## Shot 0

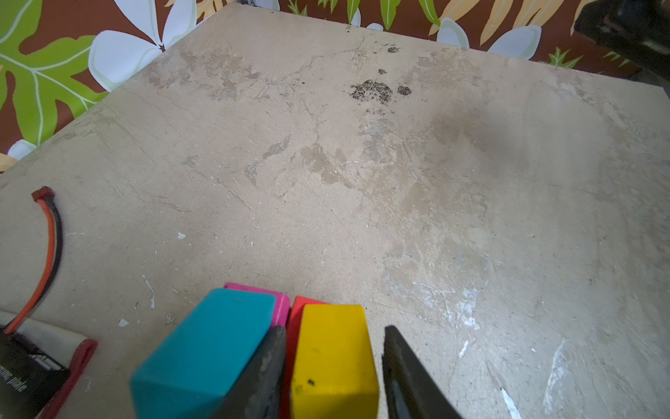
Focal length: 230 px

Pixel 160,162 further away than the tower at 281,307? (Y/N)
Y
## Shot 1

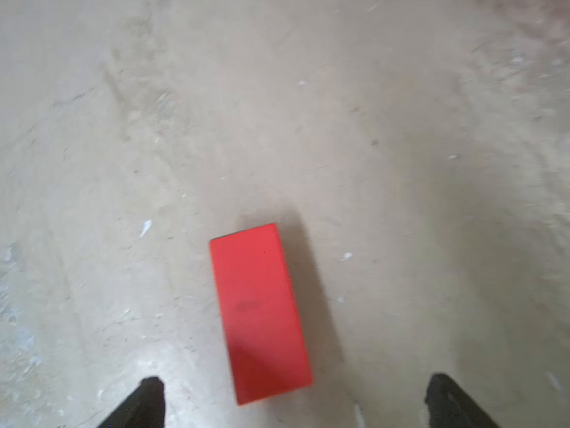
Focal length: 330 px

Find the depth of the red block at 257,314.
Around 13.0 cm.
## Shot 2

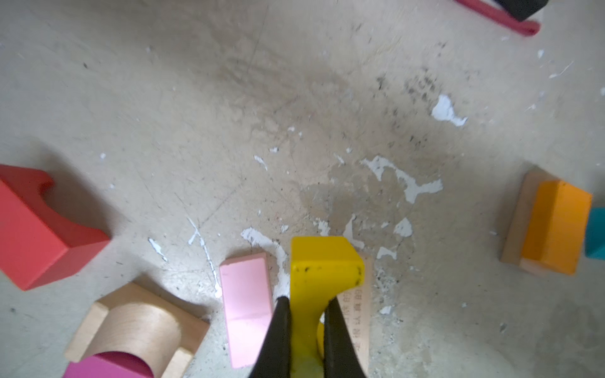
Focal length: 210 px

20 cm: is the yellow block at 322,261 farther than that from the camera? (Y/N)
N
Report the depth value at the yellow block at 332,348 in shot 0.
Somewhere near 8.9 cm.
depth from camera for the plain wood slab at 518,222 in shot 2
Estimated at 17.1 cm.
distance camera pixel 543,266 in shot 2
It's 15.4 cm away.
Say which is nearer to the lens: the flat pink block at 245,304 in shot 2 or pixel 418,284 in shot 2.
The flat pink block at 245,304 in shot 2 is closer to the camera.
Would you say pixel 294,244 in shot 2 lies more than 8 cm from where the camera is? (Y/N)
Y
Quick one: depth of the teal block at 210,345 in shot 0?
7.8 cm.
